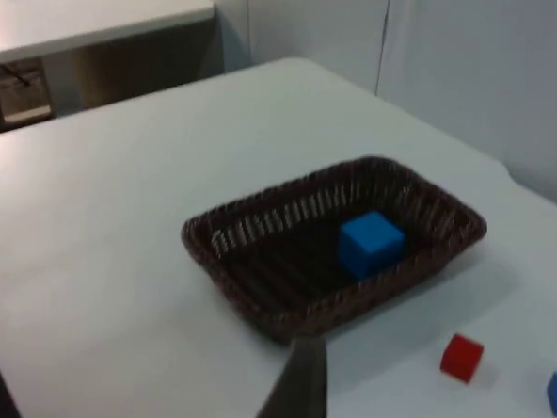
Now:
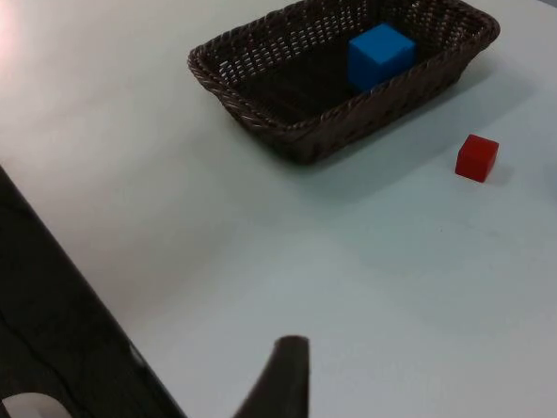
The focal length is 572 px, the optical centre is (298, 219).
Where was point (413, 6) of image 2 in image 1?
[404, 191]
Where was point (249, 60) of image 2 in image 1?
[242, 230]
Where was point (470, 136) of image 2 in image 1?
[456, 335]
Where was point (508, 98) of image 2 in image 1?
[494, 290]
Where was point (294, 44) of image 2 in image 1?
[287, 217]
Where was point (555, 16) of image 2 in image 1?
[540, 205]
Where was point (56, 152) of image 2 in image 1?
[37, 313]
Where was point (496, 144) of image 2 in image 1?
[481, 347]
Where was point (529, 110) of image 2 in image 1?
[514, 306]
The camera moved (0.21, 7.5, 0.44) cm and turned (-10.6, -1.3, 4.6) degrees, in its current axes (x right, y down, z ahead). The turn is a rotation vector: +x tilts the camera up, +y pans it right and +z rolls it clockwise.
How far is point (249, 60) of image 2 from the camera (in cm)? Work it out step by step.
Same point in image 1: (242, 230)
Lens distortion: small
Corrected for the turn = (242, 230) rotated by (10.6, 1.3, -4.6) degrees = (251, 128)
Parallax in y = 128 - 60 = 68 px
Pixels from centre = 128 - 219 = -91 px
Depth = (focal length * move down - pixels from centre * move ahead) / parallax = (572 * 7.5 - (-91) * 0.44) / 68 = (4290 - (-40.04)) / 68 = 4330.04 / 68 = 63.7 cm
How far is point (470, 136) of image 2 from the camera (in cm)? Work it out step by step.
Same point in image 1: (456, 335)
Lens distortion: small
Corrected for the turn = (456, 335) rotated by (10.6, 1.3, -4.6) degrees = (472, 215)
Parallax in y = 215 - 136 = 79 px
Pixels from centre = 215 - 219 = -4 px
Depth = (focal length * move down - pixels from centre * move ahead) / parallax = (572 * 7.5 - (-4) * 0.44) / 79 = (4290 - (-1.76)) / 79 = 4291.76 / 79 = 54.3 cm
